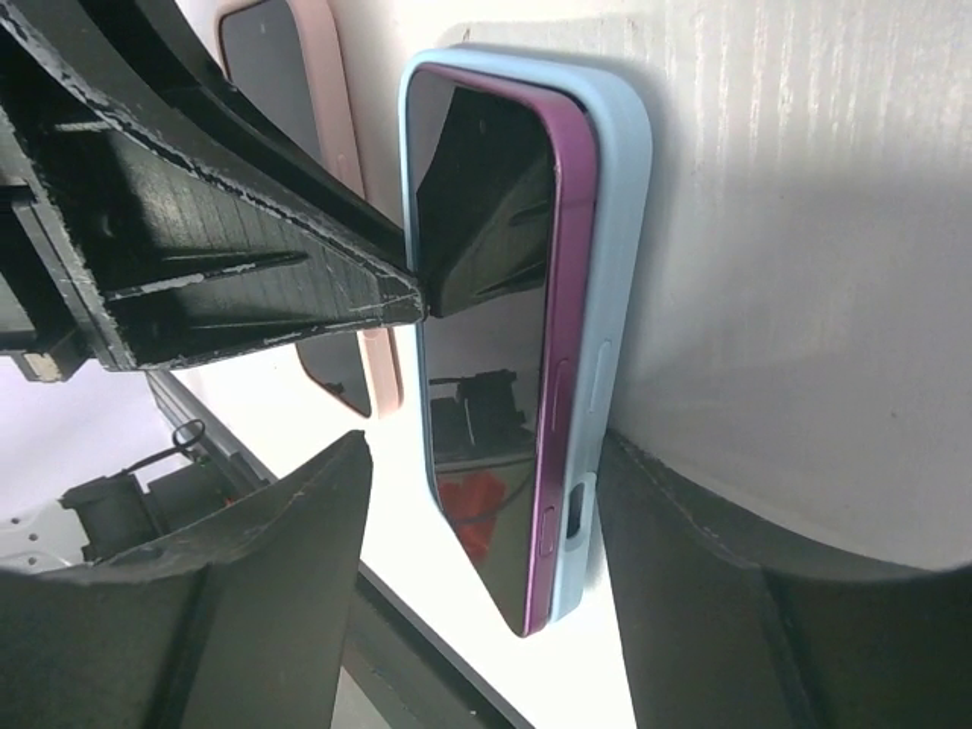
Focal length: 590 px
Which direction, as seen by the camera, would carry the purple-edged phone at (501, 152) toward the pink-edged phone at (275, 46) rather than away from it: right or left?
left
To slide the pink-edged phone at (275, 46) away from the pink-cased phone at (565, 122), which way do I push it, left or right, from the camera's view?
left
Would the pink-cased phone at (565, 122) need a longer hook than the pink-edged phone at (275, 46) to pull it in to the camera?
no
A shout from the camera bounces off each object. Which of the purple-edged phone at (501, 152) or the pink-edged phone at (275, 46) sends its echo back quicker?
the purple-edged phone
